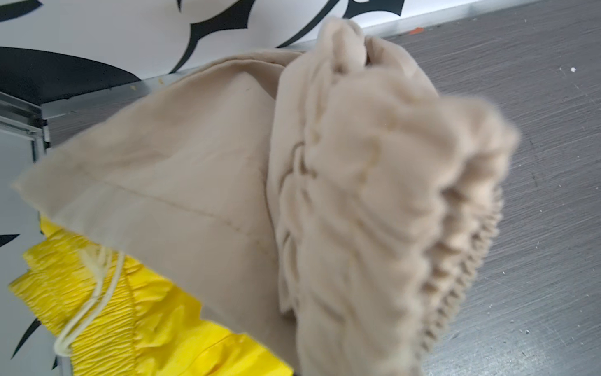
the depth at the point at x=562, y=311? 30.8 centimeters
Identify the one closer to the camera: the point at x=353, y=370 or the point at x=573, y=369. The point at x=353, y=370
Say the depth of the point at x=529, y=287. 31.5 centimeters
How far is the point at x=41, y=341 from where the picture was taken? 41.5 centimeters
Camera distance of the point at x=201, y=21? 34.0 centimeters
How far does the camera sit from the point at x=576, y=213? 31.7 centimeters
